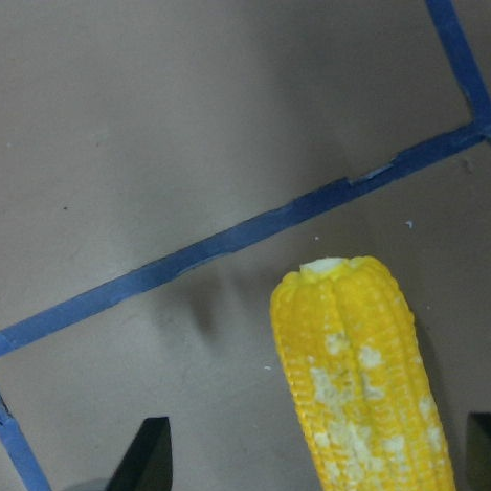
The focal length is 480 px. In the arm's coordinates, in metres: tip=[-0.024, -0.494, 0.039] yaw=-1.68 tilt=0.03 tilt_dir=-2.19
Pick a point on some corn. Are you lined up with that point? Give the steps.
Corn: at (342, 319)
Going straight down, the gripper lands at: (312, 415)
Error right in the image ≈ 0.009 m
Error up in the image ≈ 0.035 m
Image right, in the arm's axes = (cos(yaw), sin(yaw)) = (cos(-1.68), sin(-1.68)) = (-0.109, -0.994)
Image up, in the arm's axes = (-sin(yaw), cos(yaw)) = (0.994, -0.109)
Move = error right × image right + error up × image up = 0.009 × (-0.109, -0.994) + 0.035 × (0.994, -0.109) = (0.034, -0.013) m
Goal = tip + move = (-0.024, -0.494) + (0.034, -0.013) = (0.010, -0.507) m
Length of the move = √(0.034² + (-0.013)²) = 0.036 m
Lined up (within 0.02 m)? 0.036 ≥ 0.02, so no
